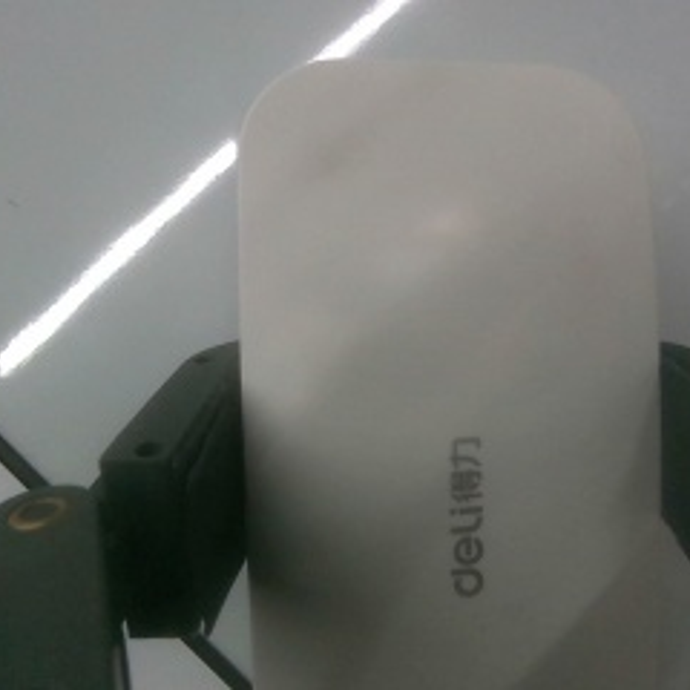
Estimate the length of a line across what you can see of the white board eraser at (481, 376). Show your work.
True size ~ 6.2 cm
Edges: (242, 376), (656, 376)
Size in pixels = 656 - 242 = 414 px
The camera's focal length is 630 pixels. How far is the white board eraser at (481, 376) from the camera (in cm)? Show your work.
Distance = focal length * true size / size in pixels = 630 * 6.2 / 414 = 9.4 cm
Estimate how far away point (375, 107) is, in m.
0.09
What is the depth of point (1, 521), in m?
0.07
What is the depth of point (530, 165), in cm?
9.4
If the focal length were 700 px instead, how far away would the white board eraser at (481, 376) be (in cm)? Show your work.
Distance = focal length * true size / size in pixels = 700 * 6.2 / 414 = 10.5 cm
